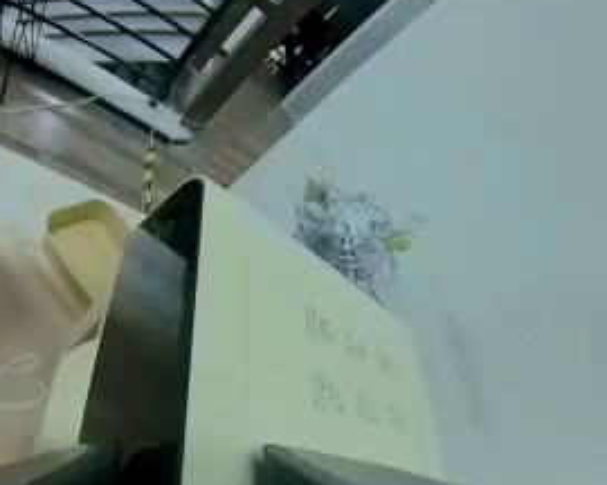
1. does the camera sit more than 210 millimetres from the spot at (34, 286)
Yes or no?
Yes
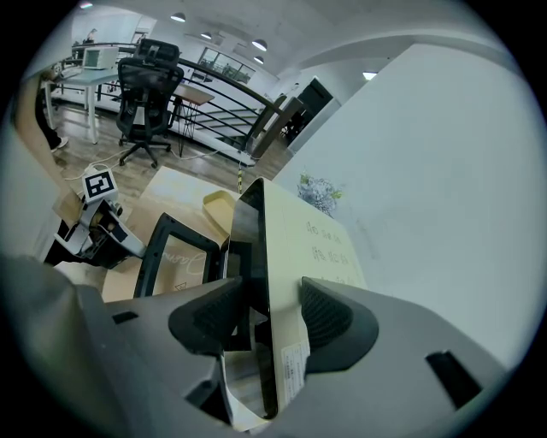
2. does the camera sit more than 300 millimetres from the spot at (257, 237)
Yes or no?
No
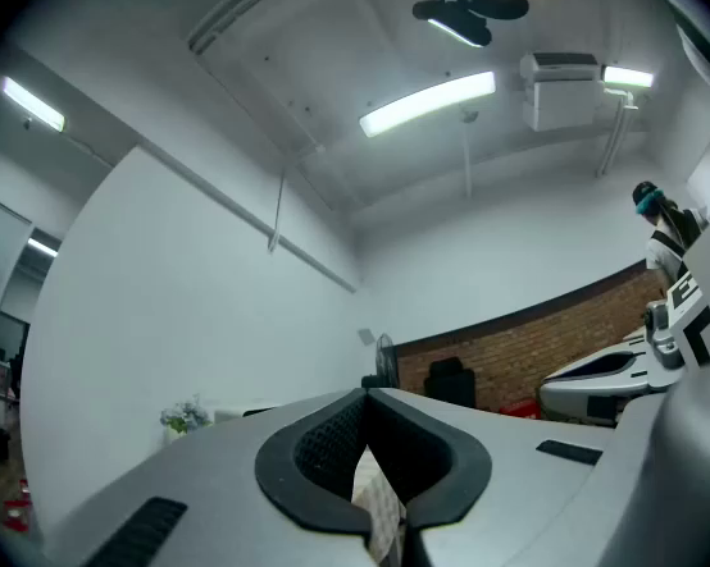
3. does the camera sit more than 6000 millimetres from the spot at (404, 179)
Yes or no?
No
